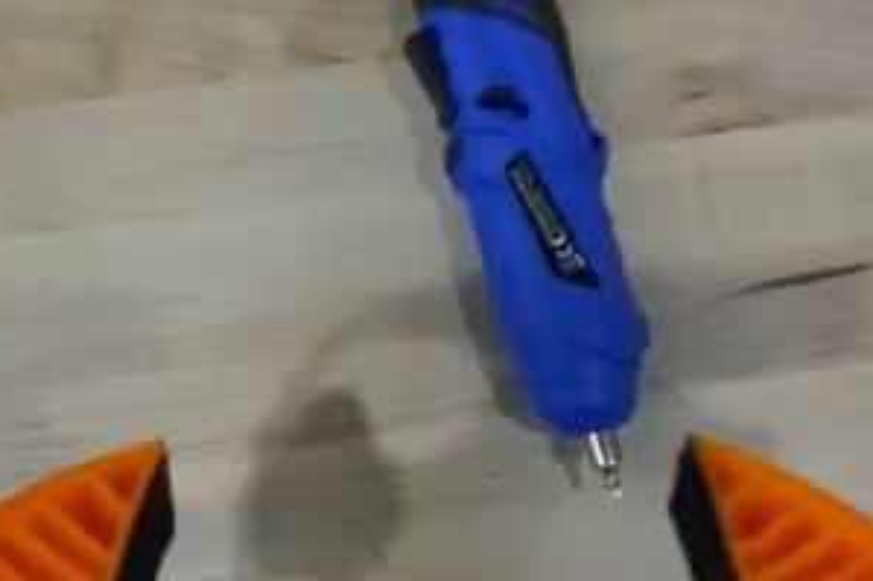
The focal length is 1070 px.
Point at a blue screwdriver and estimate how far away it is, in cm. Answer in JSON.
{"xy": [489, 48], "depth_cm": 35.9}
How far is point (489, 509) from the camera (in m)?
0.396
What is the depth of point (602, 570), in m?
0.397
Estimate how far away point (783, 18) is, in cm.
40.1
